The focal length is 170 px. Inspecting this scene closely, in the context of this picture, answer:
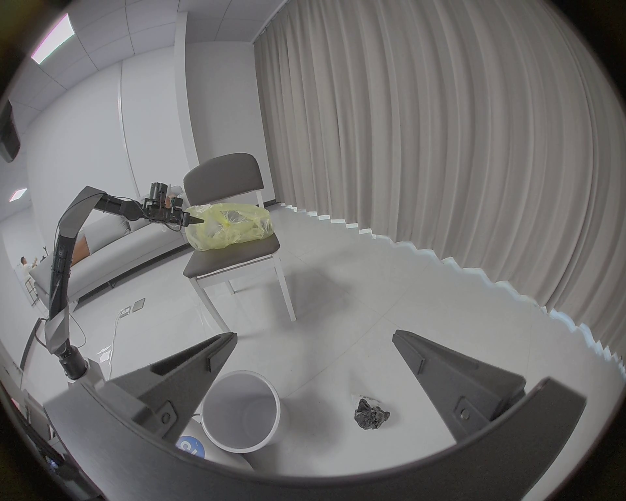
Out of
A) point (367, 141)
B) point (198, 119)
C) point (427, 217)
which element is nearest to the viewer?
point (427, 217)

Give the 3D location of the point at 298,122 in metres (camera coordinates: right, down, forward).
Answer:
(-0.162, -1.467, 1.651)

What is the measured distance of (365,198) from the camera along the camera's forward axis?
143.8cm

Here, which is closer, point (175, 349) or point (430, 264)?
point (175, 349)

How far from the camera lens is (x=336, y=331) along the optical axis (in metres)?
0.744

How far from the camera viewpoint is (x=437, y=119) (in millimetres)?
702

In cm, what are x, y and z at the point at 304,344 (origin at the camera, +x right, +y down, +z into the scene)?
(-3.7, 42.3, 70.7)

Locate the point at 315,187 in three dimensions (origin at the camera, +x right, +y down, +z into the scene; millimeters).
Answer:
(37, -737, 1880)

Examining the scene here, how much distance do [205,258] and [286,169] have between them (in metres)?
2.037

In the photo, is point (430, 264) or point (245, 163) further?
point (430, 264)

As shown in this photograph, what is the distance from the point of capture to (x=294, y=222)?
2.055 m

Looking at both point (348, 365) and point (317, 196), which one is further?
point (317, 196)

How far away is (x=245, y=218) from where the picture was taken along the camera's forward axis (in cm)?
60.3

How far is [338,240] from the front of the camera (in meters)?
1.519

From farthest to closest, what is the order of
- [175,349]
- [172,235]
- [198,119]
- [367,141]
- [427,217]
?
[198,119]
[172,235]
[367,141]
[427,217]
[175,349]

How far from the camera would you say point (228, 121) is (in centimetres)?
194.5

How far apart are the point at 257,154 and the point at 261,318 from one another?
2542 millimetres

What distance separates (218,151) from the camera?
6.757ft

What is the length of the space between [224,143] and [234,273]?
7.989 ft

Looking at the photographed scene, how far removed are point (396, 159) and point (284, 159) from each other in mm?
1637

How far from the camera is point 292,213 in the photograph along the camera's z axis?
7.936 ft

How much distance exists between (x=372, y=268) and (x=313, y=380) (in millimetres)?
784

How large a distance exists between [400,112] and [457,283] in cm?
116.9
